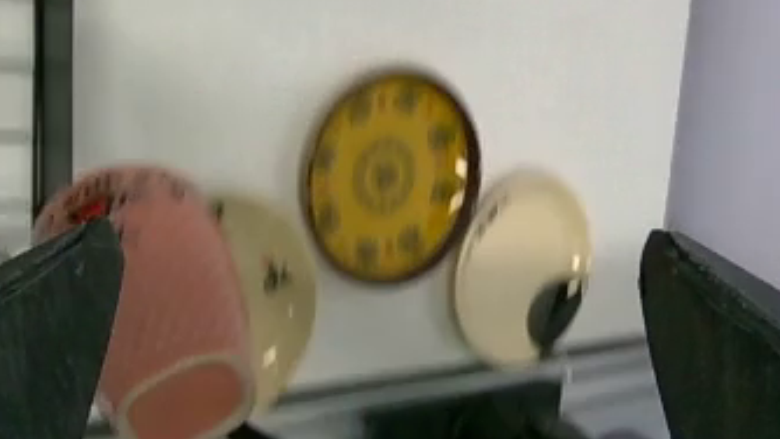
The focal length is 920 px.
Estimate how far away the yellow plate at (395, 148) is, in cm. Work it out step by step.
Real size: about 15.0 cm
Edges: (357, 279), (425, 73)
Size in the image = sqrt((425 - 357)^2 + (279 - 73)^2) = 217 px
Distance from the camera = focal length * real size / size in the image = 920 * 15.0 / 217 = 63.6 cm
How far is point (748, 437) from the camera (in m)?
0.102
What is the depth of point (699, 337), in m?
0.118
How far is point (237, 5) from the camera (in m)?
0.552
